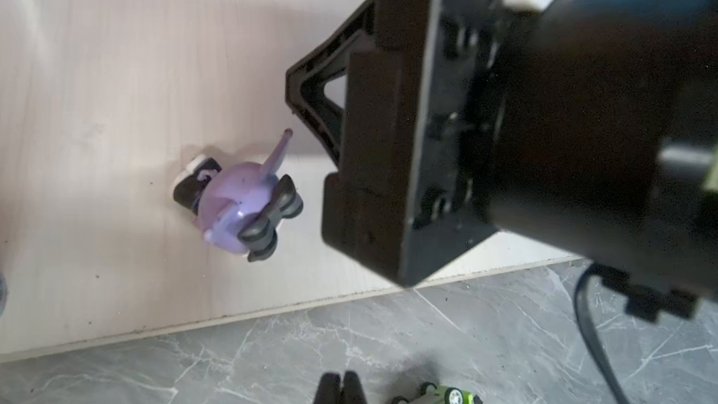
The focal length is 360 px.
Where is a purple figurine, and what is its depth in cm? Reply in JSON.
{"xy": [240, 201], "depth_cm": 13.4}
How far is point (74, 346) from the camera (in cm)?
13.4
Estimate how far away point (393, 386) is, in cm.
22.6
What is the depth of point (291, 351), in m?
0.21
